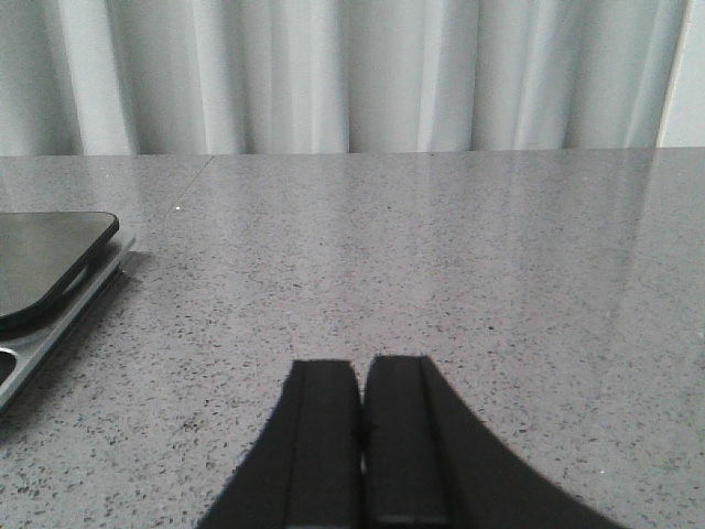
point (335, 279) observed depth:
370 mm
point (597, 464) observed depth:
221 mm
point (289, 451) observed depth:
81 mm
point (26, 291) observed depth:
278 mm
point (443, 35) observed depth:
649 mm
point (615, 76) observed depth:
680 mm
